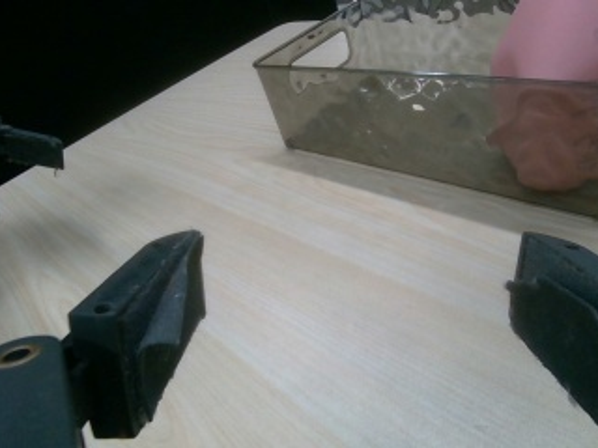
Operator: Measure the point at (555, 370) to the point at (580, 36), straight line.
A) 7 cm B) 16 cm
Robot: B) 16 cm
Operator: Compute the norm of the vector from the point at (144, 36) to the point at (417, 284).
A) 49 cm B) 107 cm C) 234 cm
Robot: B) 107 cm
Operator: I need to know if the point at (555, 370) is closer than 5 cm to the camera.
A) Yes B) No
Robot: B) No
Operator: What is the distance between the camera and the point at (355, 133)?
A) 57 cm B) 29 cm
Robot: B) 29 cm
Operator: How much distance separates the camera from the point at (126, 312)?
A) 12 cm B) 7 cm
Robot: B) 7 cm
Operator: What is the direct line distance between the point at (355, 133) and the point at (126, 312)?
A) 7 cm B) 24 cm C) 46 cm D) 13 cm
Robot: B) 24 cm
